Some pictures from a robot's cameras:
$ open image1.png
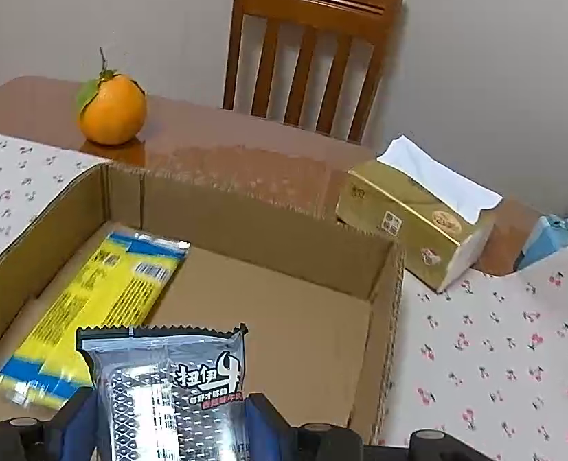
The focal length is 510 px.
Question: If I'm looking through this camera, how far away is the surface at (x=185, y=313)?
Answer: approx. 36.5 cm

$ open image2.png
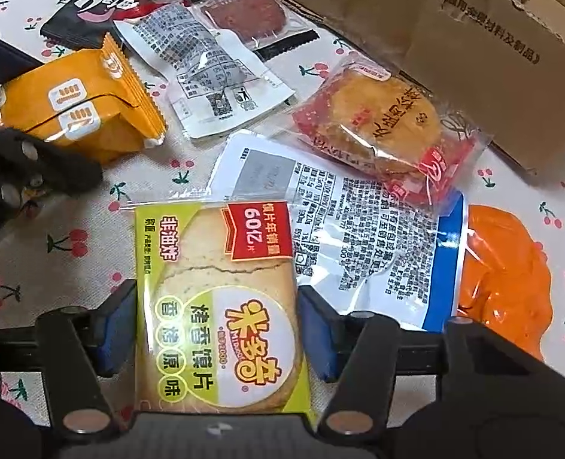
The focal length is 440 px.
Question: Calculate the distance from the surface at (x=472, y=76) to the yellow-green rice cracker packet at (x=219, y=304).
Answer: approx. 16.5 cm

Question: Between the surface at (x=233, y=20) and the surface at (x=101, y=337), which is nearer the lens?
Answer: the surface at (x=101, y=337)

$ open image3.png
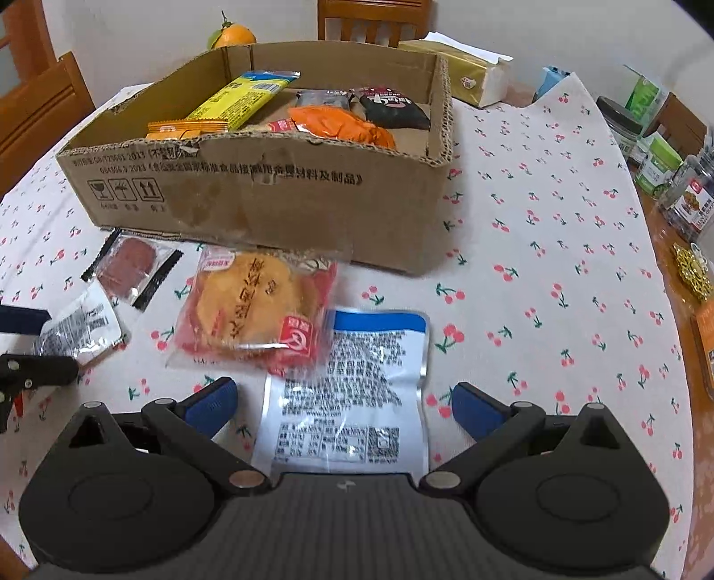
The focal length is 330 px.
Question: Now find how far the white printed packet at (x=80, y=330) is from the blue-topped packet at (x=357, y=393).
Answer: approx. 16.7 cm

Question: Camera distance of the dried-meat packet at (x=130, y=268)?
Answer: approx. 18.1 cm

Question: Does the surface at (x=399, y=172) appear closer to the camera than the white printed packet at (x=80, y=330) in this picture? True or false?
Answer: true

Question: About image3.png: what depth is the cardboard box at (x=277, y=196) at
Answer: approx. 15.4 cm

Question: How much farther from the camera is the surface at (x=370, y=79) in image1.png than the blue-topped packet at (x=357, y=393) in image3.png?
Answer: 100.7 cm

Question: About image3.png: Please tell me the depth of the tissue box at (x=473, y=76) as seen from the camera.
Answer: approx. 30.2 cm

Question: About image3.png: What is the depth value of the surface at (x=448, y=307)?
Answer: approx. 17.7 cm

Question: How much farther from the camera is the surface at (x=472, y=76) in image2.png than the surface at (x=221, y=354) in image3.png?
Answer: 6.3 cm

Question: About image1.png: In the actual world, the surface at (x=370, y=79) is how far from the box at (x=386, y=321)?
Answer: approx. 91.9 cm

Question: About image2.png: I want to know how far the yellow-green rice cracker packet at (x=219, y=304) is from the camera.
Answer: approx. 13.3 cm

